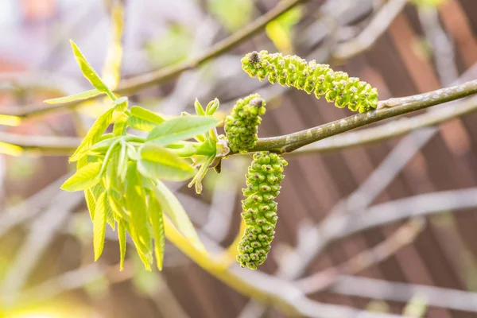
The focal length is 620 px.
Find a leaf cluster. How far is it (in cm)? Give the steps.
Pixel: (139, 168)
Opposite edges: (74, 43), (149, 269)
Size in the image = √((149 − 74)² + (269 − 43)²) = 238 px
Real size ≈ 9.0 cm
Distance from the camera = focal length × real size / size in the image = 620 × 9.0 / 238 = 23.4 cm
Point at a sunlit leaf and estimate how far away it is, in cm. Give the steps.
Pixel: (137, 213)
Opposite edges: (129, 163), (146, 266)
Size in the image = √((146 − 129)² + (266 − 163)²) = 104 px
Real size ≈ 3.9 cm
Distance from the camera = focal length × real size / size in the image = 620 × 3.9 / 104 = 23.2 cm
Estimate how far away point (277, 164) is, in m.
0.23
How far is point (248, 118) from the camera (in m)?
0.22
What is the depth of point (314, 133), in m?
0.23
